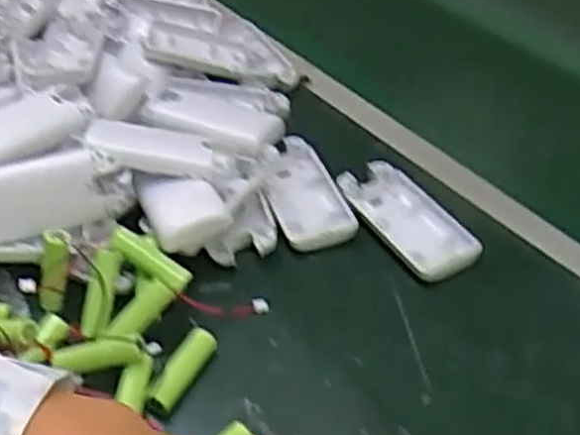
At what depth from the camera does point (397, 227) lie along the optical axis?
0.499 m

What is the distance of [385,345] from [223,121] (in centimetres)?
18.1

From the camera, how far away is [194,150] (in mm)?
474

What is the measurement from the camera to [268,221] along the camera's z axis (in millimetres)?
482

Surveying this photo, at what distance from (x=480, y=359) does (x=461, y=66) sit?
36.4 centimetres

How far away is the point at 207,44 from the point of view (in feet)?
1.960

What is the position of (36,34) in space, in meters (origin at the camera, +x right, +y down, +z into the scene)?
(-0.197, -0.142, 0.580)

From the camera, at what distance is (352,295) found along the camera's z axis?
0.463 m

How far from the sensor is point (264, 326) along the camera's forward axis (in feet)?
1.457

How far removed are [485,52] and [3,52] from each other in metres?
0.426

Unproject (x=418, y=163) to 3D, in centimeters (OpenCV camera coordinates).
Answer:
(8.7, -3.7, 54.4)

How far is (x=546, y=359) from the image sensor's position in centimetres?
43.7

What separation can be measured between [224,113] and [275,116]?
34mm

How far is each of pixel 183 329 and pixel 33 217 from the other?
0.373 ft

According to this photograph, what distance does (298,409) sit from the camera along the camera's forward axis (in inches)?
16.03

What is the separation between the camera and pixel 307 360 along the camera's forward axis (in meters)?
0.431

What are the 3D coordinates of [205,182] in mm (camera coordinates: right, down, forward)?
(-52, -21, 466)

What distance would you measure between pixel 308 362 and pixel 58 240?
0.153 metres
